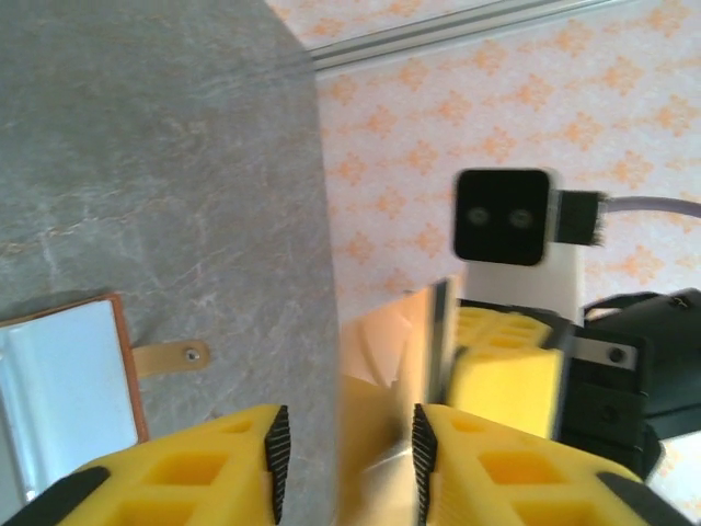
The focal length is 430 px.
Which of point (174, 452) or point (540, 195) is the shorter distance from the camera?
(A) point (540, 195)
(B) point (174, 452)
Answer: B
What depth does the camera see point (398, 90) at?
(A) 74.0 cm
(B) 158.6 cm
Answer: A
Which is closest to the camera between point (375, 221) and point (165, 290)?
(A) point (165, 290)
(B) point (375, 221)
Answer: A
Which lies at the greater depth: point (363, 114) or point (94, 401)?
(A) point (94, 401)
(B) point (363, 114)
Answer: B
